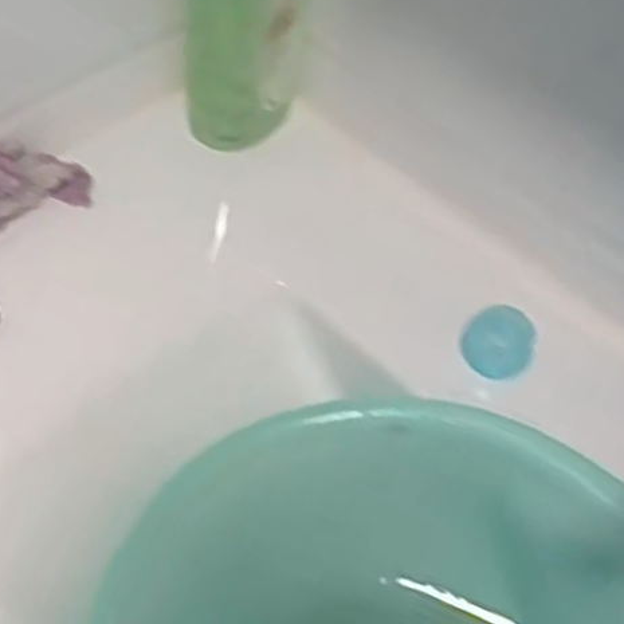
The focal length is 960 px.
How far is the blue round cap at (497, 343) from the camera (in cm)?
60.2
